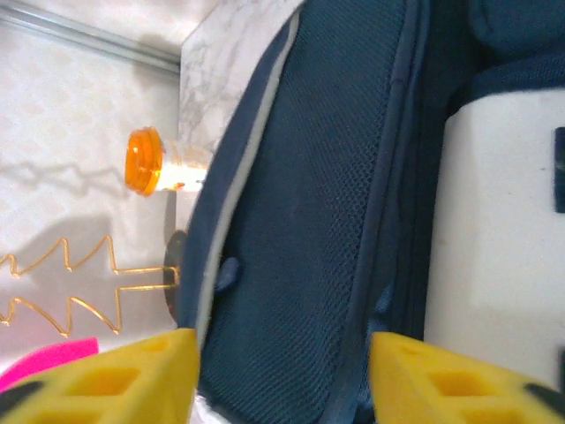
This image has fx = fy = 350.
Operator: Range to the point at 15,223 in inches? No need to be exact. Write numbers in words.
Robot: twenty-two inches
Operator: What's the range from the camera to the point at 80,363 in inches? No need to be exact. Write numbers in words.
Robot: three inches
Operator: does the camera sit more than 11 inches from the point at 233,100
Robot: yes
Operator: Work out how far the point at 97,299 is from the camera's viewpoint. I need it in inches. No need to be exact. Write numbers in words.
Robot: twenty-five inches
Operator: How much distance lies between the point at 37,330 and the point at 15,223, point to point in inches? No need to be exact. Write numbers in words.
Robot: seven inches
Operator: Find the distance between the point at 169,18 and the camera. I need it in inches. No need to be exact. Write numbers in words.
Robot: twenty-three inches
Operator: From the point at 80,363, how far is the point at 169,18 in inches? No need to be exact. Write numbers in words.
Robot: twenty-six inches
